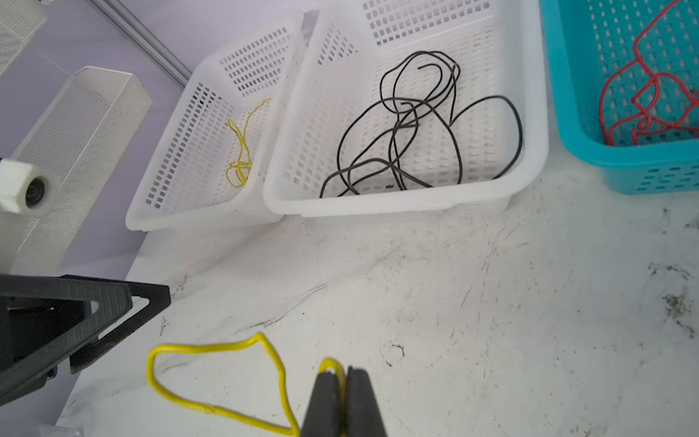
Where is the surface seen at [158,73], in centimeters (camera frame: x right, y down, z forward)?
(-42.9, -30.7, 72.7)

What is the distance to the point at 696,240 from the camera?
257 millimetres

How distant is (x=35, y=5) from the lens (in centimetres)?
43.1

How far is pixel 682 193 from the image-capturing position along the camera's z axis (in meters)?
0.272

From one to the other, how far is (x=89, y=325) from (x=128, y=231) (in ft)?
1.915

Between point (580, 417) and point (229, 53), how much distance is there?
66.6 centimetres

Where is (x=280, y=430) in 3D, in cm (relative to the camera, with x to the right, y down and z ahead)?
(-7.0, 19.7, 35.0)

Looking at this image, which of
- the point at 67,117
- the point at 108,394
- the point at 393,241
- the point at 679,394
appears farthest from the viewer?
the point at 67,117

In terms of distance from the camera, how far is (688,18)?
0.320m

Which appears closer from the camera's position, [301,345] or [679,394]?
[679,394]

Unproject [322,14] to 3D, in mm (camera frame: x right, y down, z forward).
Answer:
(-40, -276, 466)

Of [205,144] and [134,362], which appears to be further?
[205,144]

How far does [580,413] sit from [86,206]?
2.042 ft

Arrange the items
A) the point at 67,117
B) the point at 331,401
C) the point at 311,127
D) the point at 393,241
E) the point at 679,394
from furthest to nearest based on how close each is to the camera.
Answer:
1. the point at 67,117
2. the point at 311,127
3. the point at 393,241
4. the point at 679,394
5. the point at 331,401

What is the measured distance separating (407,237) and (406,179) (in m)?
0.066

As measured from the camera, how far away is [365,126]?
18.33 inches

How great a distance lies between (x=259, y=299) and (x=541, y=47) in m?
0.391

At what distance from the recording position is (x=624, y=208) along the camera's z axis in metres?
0.286

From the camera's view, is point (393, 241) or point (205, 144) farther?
point (205, 144)

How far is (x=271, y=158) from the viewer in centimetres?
41.0

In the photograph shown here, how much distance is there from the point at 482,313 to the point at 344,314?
14.0cm

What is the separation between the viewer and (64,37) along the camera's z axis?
575 millimetres

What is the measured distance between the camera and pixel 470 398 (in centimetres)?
28.5
